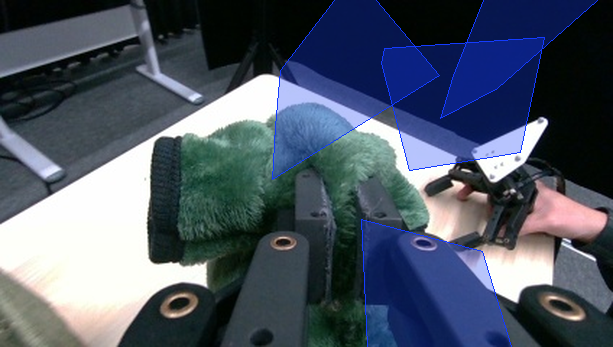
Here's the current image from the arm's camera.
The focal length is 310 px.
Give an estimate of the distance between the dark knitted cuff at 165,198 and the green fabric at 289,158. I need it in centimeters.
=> 4.4 cm.
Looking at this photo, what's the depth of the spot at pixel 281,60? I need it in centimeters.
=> 162.2 cm.
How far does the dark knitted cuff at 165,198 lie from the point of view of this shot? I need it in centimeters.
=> 10.3 cm.
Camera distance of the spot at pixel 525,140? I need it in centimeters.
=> 35.3 cm.
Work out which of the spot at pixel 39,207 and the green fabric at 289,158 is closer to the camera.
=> The green fabric at 289,158.
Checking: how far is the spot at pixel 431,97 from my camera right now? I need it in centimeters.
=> 110.7 cm.
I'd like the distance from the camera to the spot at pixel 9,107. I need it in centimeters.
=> 147.4 cm.
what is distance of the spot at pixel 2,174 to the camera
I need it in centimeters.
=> 123.8 cm.
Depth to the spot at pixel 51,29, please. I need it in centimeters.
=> 133.1 cm.
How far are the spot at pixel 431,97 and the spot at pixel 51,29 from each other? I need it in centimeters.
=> 158.7 cm.
